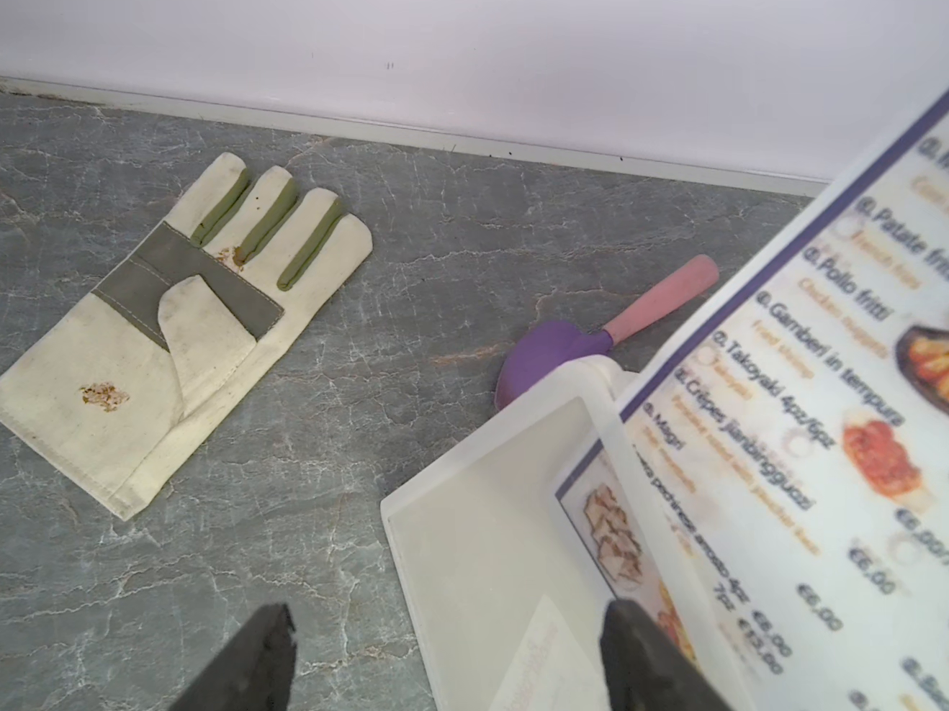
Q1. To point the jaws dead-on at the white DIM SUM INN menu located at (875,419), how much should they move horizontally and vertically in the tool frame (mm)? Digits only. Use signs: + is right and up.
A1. +99, +27

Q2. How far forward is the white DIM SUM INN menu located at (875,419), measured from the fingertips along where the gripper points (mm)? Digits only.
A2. 29

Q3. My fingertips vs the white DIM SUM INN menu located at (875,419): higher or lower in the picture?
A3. lower

